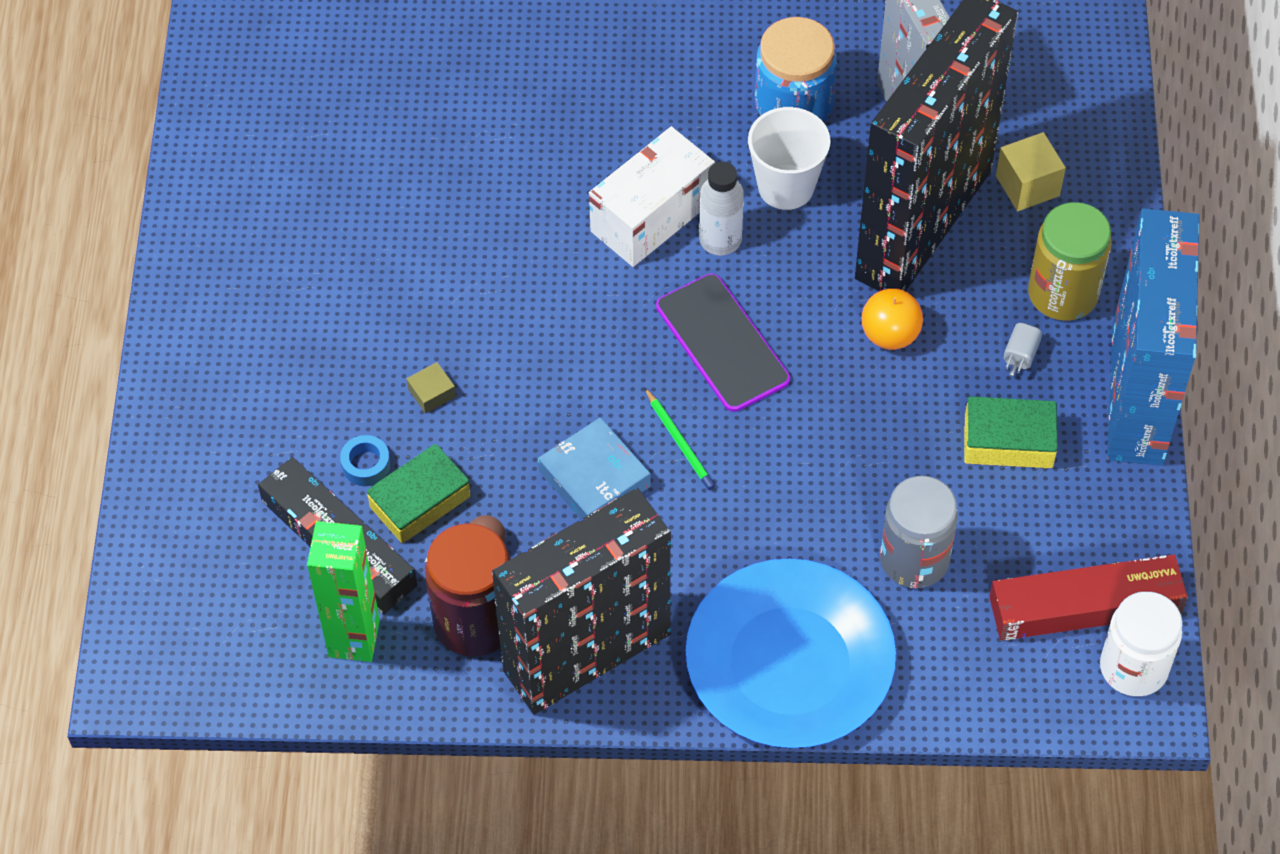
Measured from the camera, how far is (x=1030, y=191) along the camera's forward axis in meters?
2.999

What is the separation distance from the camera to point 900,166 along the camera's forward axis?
2.771 m

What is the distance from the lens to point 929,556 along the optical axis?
272.8 cm

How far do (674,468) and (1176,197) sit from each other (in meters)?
1.271

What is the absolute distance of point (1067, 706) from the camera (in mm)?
2723

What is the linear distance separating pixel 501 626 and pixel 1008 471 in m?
0.565

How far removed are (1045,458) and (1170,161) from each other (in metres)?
1.193

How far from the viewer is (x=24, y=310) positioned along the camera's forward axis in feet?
12.777

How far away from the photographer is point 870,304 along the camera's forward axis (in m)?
2.905

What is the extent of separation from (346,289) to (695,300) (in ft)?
1.214

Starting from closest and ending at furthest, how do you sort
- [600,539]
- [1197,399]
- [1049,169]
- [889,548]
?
[600,539]
[889,548]
[1049,169]
[1197,399]

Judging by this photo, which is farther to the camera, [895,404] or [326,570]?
[895,404]

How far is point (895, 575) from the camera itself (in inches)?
109.31

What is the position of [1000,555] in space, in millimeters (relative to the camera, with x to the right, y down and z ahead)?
(360, 128, 2808)

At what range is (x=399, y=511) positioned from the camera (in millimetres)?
2800

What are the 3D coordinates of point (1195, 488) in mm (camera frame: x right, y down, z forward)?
(726, 80, 3673)

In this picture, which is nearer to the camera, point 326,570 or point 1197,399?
point 326,570
